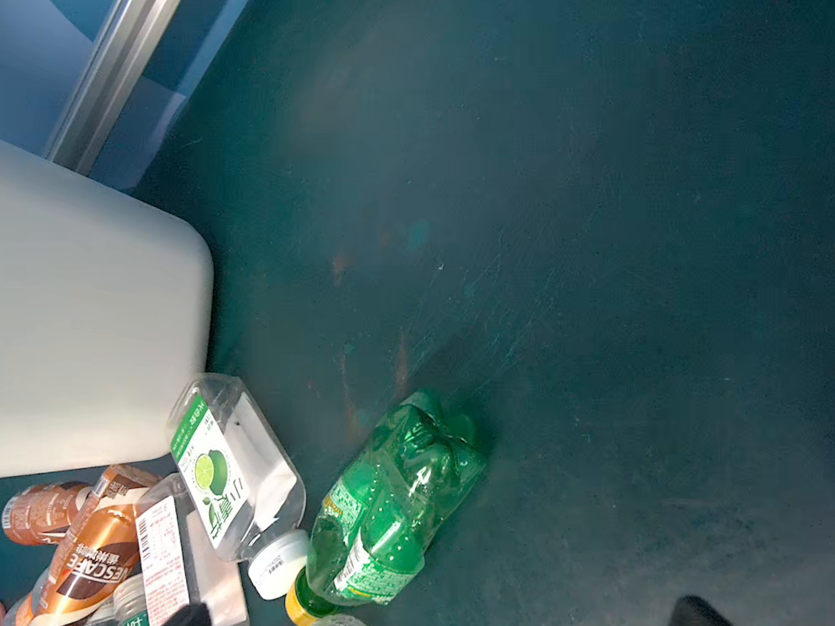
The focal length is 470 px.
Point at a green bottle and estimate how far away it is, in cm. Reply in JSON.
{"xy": [392, 509], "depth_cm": 22.9}
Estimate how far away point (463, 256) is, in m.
0.274
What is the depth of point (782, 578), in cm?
17.9
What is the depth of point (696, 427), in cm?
19.9
